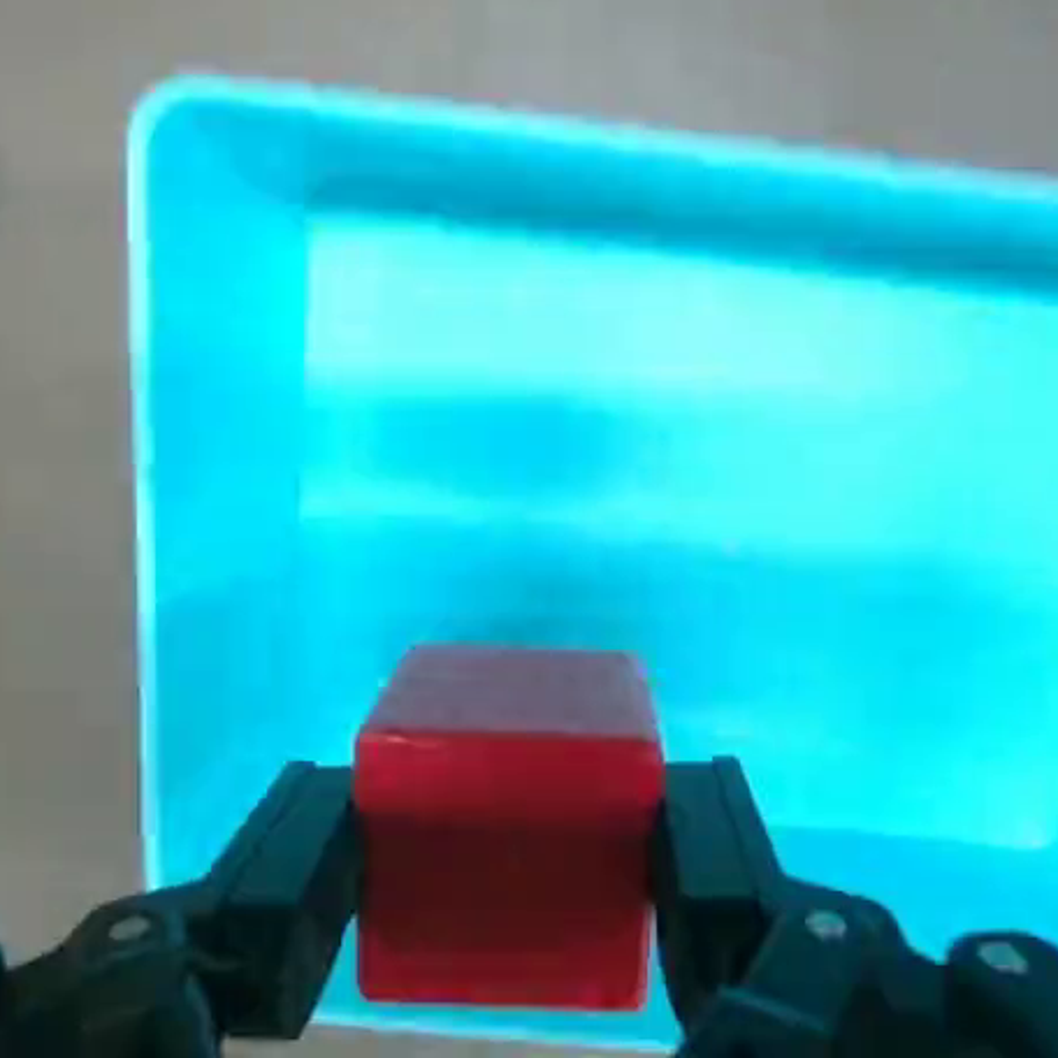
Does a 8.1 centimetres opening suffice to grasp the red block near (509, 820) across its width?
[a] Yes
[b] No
[a] Yes
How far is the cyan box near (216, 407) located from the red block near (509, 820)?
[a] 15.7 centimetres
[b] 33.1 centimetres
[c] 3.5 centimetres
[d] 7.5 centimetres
[a] 15.7 centimetres
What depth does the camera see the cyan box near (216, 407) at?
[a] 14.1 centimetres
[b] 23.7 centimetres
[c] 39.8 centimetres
[b] 23.7 centimetres
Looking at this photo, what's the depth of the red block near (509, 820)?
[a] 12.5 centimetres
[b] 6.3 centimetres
[a] 12.5 centimetres
